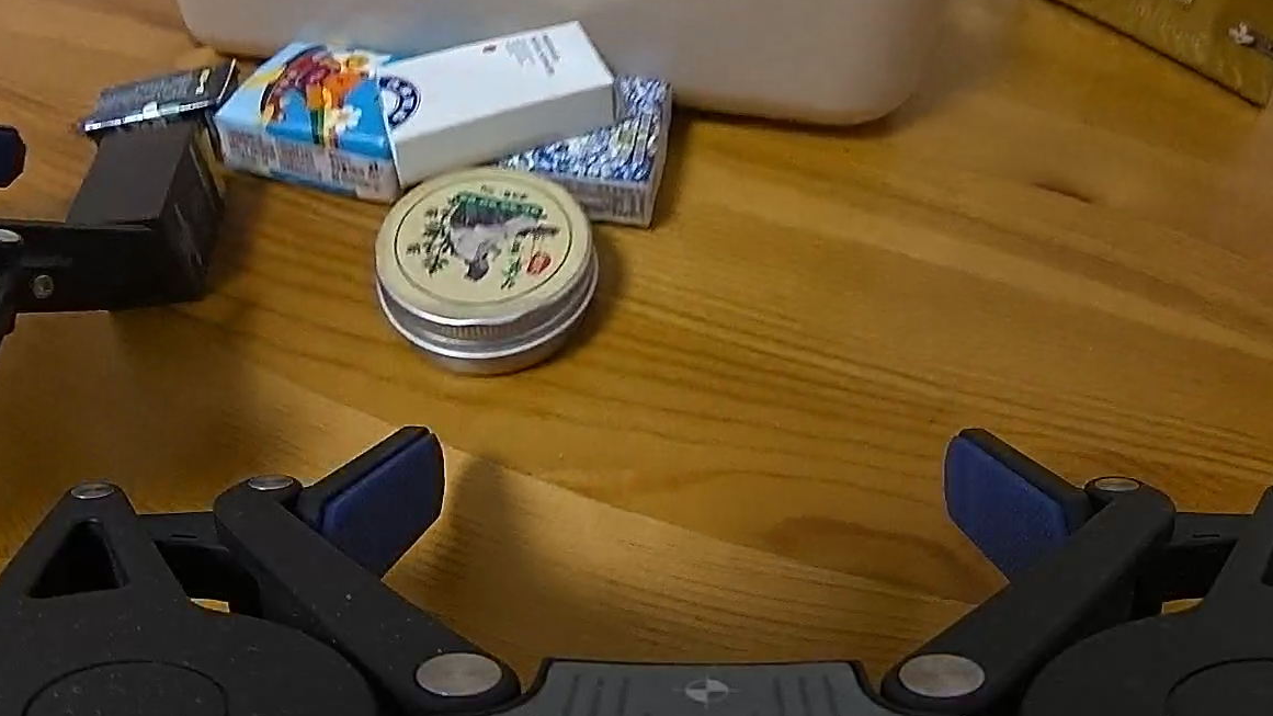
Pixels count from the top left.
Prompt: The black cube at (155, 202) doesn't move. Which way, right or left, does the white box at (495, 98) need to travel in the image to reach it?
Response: left

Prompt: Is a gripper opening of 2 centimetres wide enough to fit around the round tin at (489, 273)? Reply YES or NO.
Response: NO

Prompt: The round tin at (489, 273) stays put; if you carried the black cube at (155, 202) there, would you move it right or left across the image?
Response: right

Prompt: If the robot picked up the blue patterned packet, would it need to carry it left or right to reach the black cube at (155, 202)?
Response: left

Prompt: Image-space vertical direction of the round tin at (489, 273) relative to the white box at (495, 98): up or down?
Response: down

